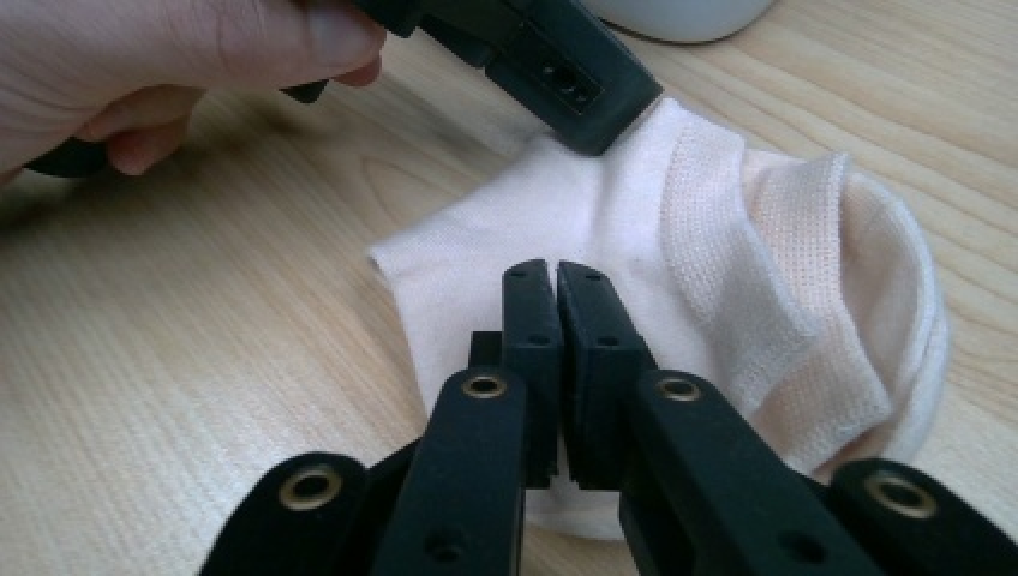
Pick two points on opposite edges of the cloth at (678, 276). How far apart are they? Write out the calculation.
True span ~ 10.6 cm
Edge pixels: (414, 226), (947, 327)
Apparent span = sqrt((947 - 414)**2 + (327 - 226)**2) = 542 px
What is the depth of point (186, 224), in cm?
14.1
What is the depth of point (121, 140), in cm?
12.9
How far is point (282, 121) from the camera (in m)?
0.16
